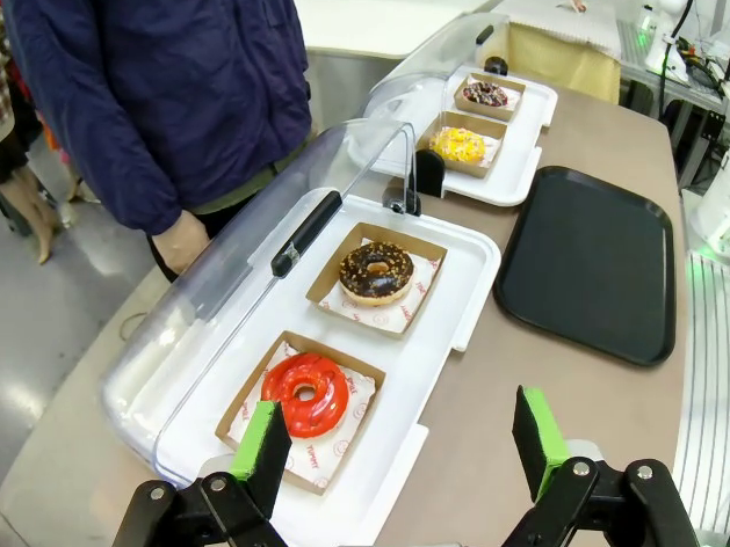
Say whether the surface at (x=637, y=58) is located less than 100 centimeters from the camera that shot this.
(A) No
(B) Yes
A
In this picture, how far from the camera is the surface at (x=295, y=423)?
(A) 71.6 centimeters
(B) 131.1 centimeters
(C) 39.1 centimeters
C
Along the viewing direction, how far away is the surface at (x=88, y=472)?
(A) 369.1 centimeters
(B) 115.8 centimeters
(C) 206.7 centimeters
B
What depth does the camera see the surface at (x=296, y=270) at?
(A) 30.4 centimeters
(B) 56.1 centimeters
B
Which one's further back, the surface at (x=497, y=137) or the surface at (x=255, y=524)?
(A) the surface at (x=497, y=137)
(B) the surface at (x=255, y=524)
A
